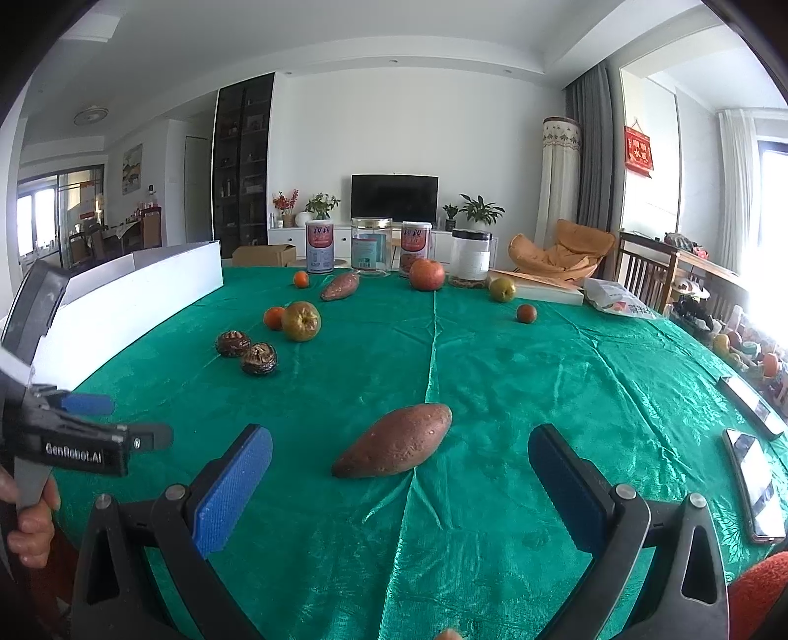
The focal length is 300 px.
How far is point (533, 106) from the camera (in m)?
2.292
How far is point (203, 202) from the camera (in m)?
3.588
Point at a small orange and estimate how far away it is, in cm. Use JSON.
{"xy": [272, 318], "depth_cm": 37.5}
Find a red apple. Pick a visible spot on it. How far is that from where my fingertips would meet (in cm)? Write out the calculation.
Where the fingertips would meet: at (401, 422), depth ≈ 12.9 cm
Red apple: at (428, 274), depth ≈ 54.9 cm
Forward = object depth − fingertip depth = 54.9 − 12.9 = 42.0 cm
Right of the fingertips ≈ 5.3 cm
Down from the fingertips ≈ -15.5 cm
Total distance = √(forward² + right² + down²) = √(42.0² + 5.3² + (-15.5)²) = 45.1 cm
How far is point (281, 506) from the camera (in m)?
0.155
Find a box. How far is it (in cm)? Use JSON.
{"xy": [275, 254], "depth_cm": 272.5}
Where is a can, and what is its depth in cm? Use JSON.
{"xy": [414, 240], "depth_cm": 61.0}
